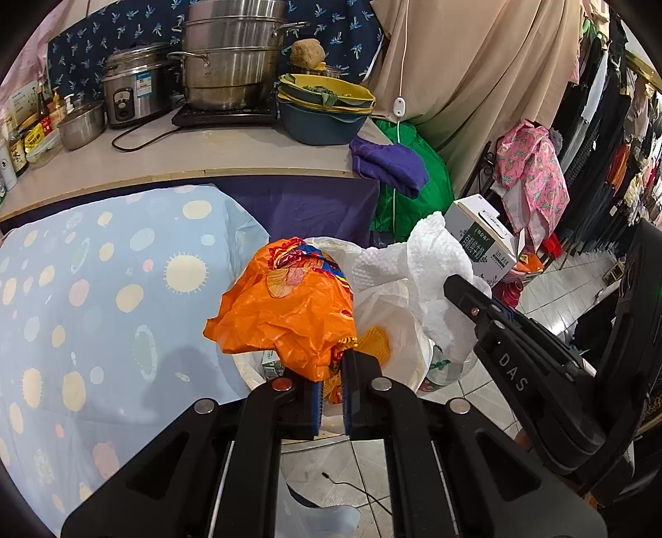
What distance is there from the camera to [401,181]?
506 mm

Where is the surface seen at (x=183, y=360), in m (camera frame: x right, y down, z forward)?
(-0.171, 0.106, 0.243)

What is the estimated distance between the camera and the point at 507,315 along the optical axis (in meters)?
0.130

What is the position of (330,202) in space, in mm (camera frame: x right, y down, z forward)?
(-3, -179, 684)

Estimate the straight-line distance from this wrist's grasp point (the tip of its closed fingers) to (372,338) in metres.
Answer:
0.277

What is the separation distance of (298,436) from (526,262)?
3.603 ft

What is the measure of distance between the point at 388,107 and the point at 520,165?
22.23 inches

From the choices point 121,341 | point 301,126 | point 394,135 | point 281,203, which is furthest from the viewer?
point 394,135

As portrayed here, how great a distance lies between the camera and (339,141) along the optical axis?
1.848 ft

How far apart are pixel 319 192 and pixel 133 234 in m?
0.462

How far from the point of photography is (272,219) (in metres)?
0.666

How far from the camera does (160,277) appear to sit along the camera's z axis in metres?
0.295

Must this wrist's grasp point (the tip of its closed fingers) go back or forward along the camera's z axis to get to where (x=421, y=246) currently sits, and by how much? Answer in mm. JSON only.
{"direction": "forward", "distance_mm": 45}

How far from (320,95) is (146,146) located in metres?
0.427

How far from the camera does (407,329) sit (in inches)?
13.09

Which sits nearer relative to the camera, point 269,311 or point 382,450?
point 269,311

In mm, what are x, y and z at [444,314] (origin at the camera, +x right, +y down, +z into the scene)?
(77, 32, 161)

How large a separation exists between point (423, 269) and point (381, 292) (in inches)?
7.87

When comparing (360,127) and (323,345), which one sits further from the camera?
(360,127)

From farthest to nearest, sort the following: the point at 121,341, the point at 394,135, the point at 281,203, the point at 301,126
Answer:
the point at 394,135 → the point at 281,203 → the point at 301,126 → the point at 121,341

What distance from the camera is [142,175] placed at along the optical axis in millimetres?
374

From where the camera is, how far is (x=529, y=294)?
1587 millimetres

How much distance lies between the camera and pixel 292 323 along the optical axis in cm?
8.8

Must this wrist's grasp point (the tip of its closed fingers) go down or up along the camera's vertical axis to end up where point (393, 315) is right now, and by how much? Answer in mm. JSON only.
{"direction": "down", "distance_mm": 33}

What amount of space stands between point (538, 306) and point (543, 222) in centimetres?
123.6

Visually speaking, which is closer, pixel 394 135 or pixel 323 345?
pixel 323 345

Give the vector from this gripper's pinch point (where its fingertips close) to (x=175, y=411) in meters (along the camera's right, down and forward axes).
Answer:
(-0.168, 0.120, 0.074)
